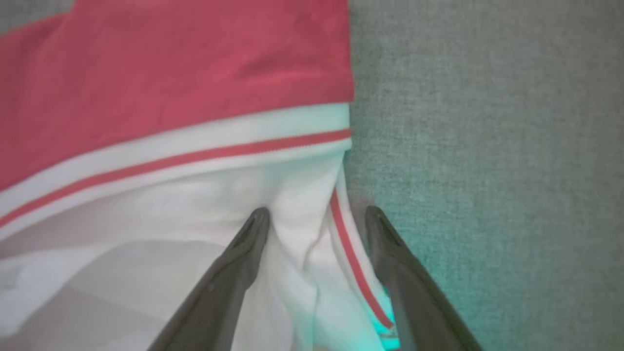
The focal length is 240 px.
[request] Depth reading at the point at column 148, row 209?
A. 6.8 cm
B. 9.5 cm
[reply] B
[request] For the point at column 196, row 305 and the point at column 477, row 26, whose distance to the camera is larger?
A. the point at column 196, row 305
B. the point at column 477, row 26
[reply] B
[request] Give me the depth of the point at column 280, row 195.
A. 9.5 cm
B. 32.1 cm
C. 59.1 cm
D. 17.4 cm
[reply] A
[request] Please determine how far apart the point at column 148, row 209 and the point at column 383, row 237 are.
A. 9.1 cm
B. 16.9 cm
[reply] A
